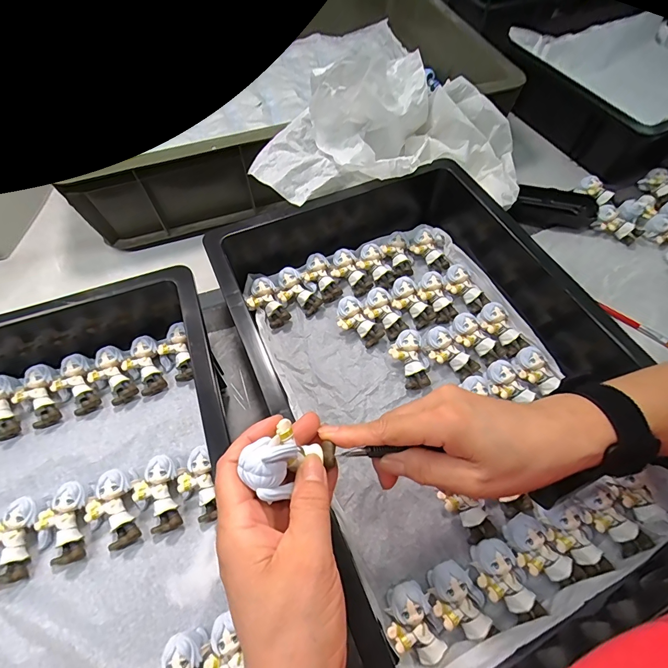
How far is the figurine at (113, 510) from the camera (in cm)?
31.0
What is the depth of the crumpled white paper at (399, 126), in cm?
42.8
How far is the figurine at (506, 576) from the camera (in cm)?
29.1
